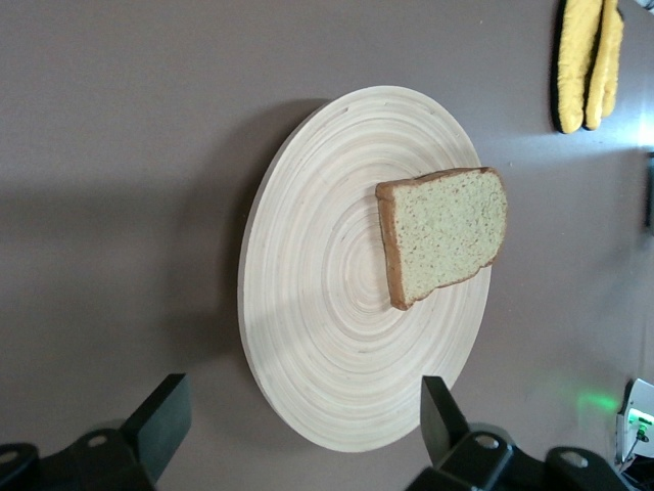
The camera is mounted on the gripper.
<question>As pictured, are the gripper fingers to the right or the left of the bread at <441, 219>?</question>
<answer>Left</answer>
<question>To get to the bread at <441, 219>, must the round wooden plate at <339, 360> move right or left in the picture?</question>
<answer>Right</answer>
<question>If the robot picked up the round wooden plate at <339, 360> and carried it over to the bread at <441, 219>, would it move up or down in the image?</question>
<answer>Up</answer>
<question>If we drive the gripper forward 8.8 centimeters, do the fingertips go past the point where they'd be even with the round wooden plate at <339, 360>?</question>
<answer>No</answer>
